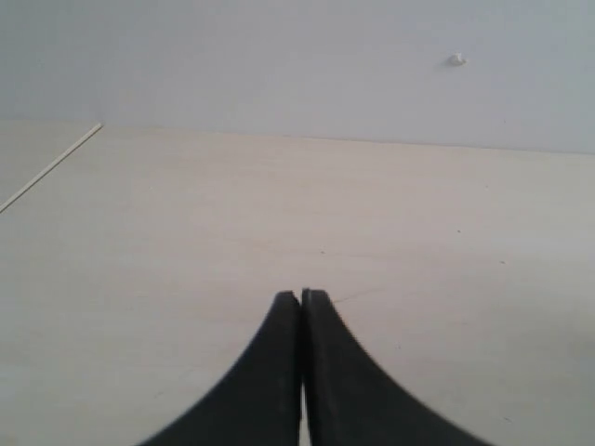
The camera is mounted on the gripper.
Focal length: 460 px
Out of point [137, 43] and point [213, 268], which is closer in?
Point [213, 268] is closest.
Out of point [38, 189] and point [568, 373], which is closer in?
Point [568, 373] is closest.
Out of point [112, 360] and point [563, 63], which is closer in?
Point [112, 360] is closest.
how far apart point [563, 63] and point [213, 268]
20.4in
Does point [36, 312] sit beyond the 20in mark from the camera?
no
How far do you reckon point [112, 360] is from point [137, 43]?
That's roughly 17.6in.
